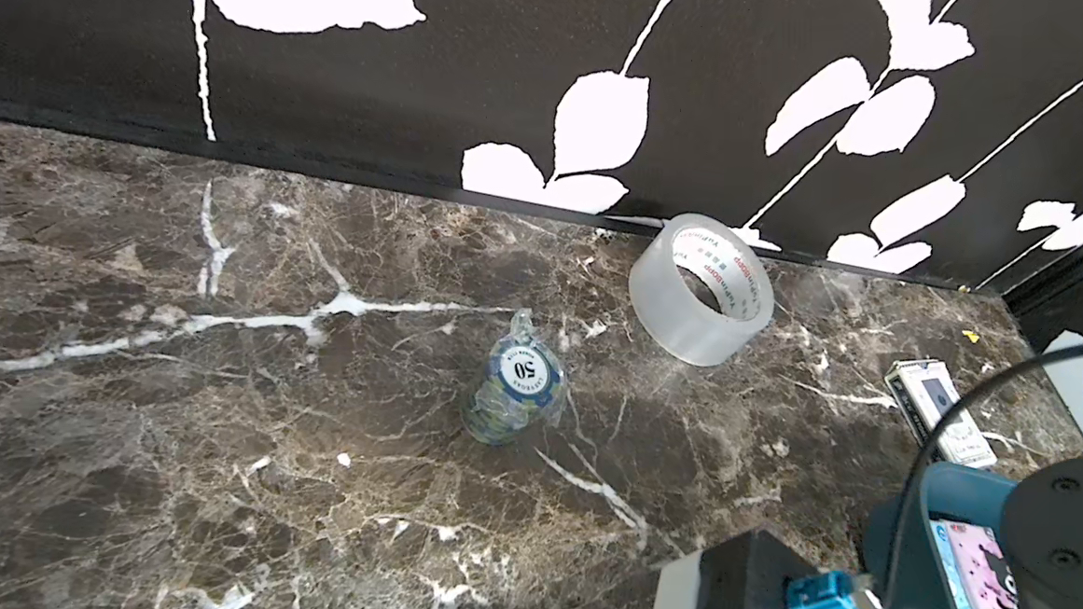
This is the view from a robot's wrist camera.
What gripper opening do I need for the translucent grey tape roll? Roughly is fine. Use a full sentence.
A gripper closing on the translucent grey tape roll needs an opening of about 0.09 metres.

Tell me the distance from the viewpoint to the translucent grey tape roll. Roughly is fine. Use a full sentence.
The camera sees the translucent grey tape roll at a depth of 0.44 metres.

